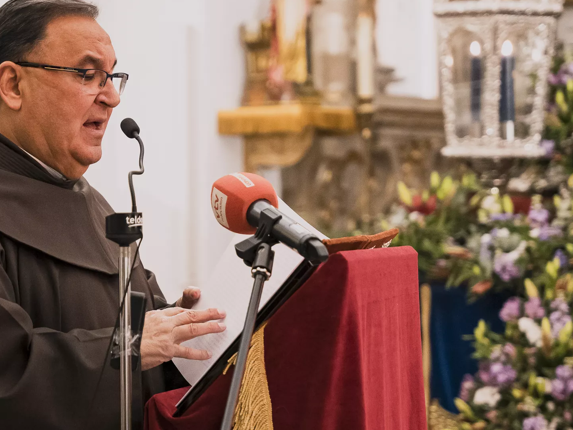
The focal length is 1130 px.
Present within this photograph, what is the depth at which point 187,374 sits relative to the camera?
83.4 inches

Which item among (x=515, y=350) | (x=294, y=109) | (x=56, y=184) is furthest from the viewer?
(x=294, y=109)

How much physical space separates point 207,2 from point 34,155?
12.1 ft

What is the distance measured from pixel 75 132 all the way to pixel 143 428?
2.09 ft

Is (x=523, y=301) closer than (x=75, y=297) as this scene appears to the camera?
No

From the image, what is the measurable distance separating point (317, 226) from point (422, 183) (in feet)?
1.87

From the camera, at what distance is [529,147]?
14.7 feet

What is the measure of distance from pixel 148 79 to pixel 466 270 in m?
2.61

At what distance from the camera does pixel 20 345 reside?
79.0 inches

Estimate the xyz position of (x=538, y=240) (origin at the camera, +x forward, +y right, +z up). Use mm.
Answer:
(3919, 852, -86)

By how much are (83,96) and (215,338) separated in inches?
24.1

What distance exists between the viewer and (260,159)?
587 centimetres

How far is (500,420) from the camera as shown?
375 cm

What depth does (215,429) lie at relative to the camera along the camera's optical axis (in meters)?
1.90

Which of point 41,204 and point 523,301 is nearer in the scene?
point 41,204

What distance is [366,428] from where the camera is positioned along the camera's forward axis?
73.1 inches

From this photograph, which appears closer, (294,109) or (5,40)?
(5,40)

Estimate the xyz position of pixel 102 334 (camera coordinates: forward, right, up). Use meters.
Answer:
(2.09, -0.34, -0.22)

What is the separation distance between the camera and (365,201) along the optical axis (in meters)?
5.80

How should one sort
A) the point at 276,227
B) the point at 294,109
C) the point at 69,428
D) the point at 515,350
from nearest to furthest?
the point at 276,227 < the point at 69,428 < the point at 515,350 < the point at 294,109

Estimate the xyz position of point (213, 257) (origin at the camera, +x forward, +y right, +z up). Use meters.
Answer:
(6.09, -0.39, -0.23)

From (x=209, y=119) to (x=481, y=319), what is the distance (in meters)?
2.31

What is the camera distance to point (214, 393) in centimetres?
189
